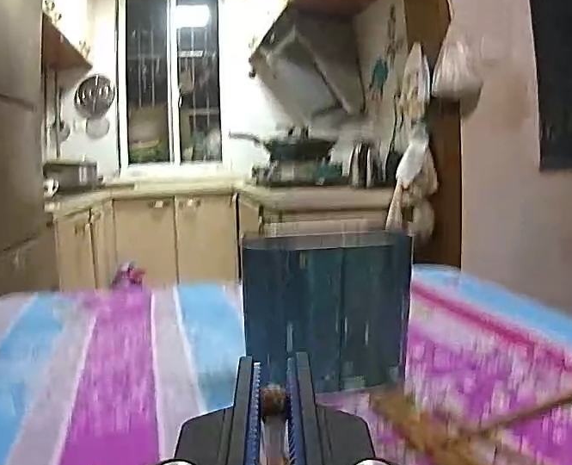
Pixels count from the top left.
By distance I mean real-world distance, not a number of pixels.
Query: Length of the straight line joining the spot at 247,78 and the spot at 9,162?
Result: 279.8 cm
Query: Length of the straight line joining the spot at 390,352 and the spot at 316,265?
Result: 10.8 cm
Query: Length of the straight line joining the spot at 60,40 and the spot at 4,164?
Result: 186.0 cm
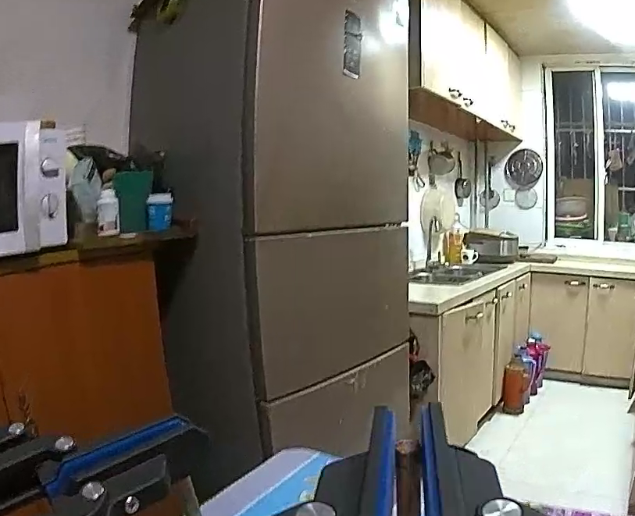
Query: Length of the straight line joining the spot at 339,392 and the spot at 376,43?
Result: 90.2 cm
Query: Length of the straight line joining the spot at 362,83 and the spot at 588,94?
Result: 270.2 cm
Query: Length of the straight line joining the spot at 631,286 and the spot at 173,451?
Result: 303.2 cm
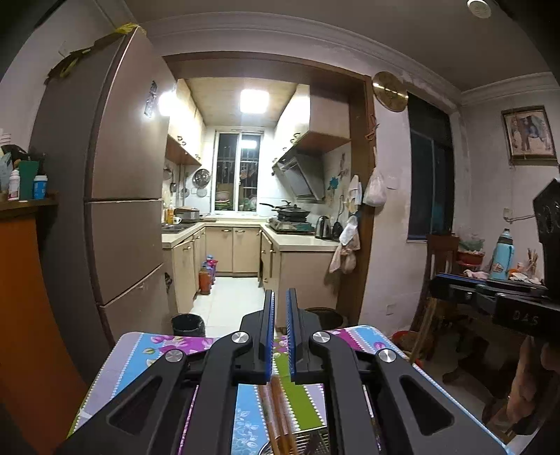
Query: Length of the straight line joining the spot at 181,318 and the spot at 369,113?
Result: 201.7 cm
Query: Length of the straight line joining the spot at 200,183 and the spot at 267,219?
Result: 120.6 cm
Query: Length of the straight line joining the spot at 389,162 and the spot at 370,239?
Result: 57.5 cm
